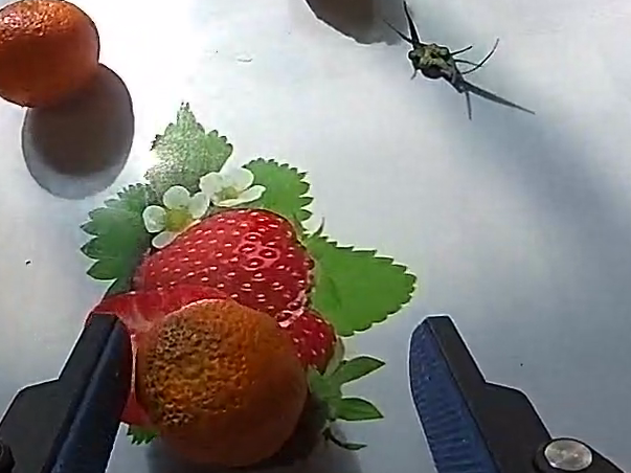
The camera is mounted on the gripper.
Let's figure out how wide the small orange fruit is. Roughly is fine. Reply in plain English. The physical width of the small orange fruit comes out to 31 millimetres.
